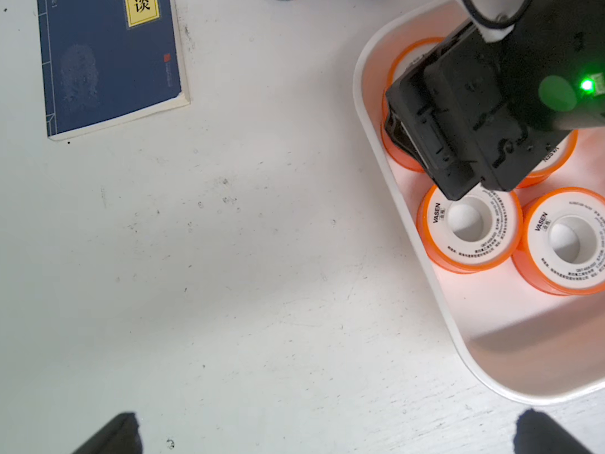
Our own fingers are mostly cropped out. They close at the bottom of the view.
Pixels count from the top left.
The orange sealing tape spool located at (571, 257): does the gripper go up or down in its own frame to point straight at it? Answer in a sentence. In the gripper's frame, the vertical direction toward the orange sealing tape spool located at (571, 257) is down.
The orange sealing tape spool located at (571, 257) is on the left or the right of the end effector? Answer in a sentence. The orange sealing tape spool located at (571, 257) lies to the gripper's right.
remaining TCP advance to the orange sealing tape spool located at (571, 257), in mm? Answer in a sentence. Moving straight along its axis, the tool tip reaches the level of the orange sealing tape spool located at (571, 257) after 172 mm.
